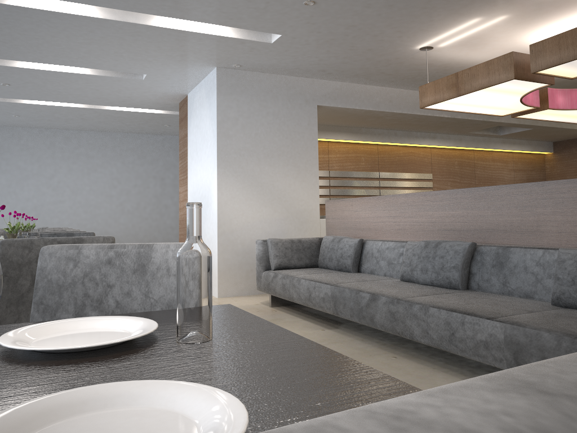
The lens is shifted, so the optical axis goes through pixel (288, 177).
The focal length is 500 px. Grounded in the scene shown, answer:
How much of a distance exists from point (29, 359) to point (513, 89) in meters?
4.49

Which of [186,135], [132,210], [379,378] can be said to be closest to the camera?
[379,378]

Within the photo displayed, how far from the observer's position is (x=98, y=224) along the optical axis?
906cm

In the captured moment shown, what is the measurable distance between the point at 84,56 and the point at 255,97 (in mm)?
1825

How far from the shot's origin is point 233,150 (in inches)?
216

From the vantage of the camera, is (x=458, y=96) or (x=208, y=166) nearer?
(x=458, y=96)

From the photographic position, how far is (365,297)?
3.17m

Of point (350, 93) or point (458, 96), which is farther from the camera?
point (350, 93)

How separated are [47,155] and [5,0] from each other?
17.9ft

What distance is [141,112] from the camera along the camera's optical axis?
25.2 feet

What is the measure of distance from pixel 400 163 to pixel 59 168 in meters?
5.95

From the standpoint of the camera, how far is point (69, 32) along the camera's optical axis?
14.5ft

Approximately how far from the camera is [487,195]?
3338 mm

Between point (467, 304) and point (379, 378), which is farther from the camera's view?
point (467, 304)

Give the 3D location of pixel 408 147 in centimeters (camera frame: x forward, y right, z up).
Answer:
(814, 196, 49)

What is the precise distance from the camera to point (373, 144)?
785 centimetres

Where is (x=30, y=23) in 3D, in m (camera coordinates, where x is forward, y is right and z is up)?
(4.21, -2.18, 1.30)

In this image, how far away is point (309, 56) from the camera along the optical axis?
5177mm

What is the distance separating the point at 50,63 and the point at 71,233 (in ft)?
10.5

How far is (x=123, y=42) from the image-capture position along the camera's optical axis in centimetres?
469

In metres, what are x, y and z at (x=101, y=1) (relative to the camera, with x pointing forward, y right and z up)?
(3.82, -1.44, 1.34)

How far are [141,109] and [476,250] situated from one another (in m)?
5.82

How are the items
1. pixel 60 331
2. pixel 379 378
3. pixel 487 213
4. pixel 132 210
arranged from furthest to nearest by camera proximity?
1. pixel 132 210
2. pixel 487 213
3. pixel 60 331
4. pixel 379 378
